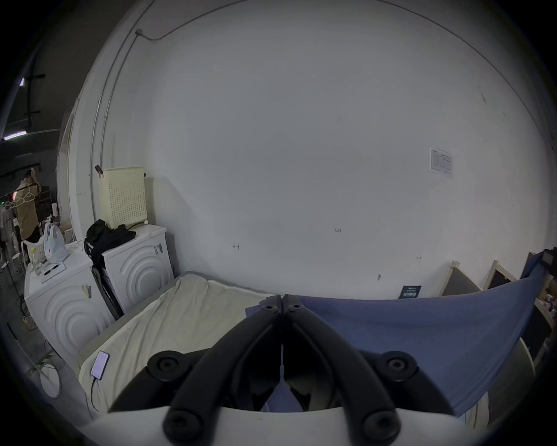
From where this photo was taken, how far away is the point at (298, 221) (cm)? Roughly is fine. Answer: approx. 95 centimetres
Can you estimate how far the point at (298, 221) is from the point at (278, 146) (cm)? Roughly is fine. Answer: approx. 45 centimetres
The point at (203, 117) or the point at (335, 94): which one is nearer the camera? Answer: the point at (335, 94)
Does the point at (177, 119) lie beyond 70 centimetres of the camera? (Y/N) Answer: Y
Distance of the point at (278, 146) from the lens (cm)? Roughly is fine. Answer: approx. 87 centimetres
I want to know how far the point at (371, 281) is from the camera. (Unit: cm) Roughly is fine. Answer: approx. 93 centimetres
